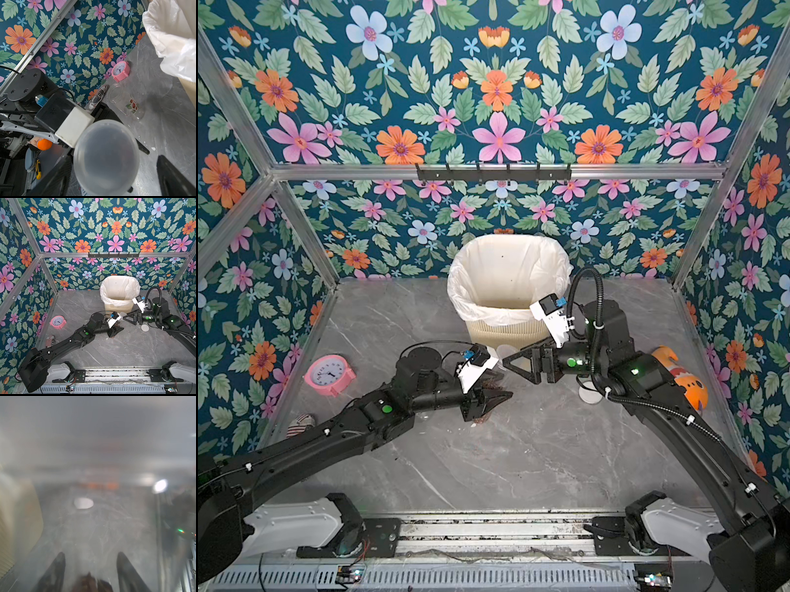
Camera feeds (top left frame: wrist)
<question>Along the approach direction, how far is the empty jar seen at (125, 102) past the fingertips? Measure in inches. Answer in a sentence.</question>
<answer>Counting only the direction the gripper points, the empty jar seen at (125, 102) is ahead of the jaw tips by 10.4 in.</answer>
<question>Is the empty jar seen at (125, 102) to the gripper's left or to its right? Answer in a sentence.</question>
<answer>The empty jar seen at (125, 102) is positioned to the gripper's right.</answer>
